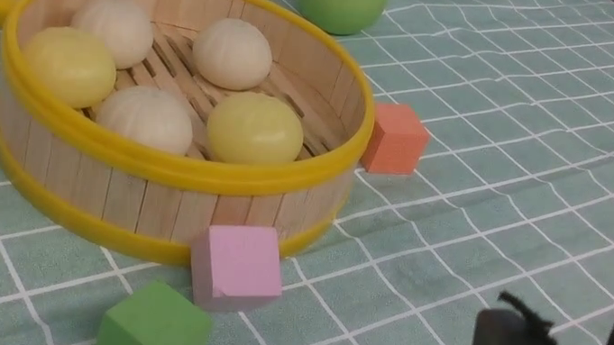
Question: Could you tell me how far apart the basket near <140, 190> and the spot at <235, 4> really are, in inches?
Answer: 8.3 inches

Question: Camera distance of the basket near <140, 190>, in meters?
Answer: 0.378 meters

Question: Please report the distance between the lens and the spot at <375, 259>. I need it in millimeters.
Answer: 462 millimeters

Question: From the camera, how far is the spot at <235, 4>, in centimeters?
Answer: 54.6 centimeters

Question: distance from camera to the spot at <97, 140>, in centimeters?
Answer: 37.0 centimeters

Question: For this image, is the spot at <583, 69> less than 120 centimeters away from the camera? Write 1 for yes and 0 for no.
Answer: 1

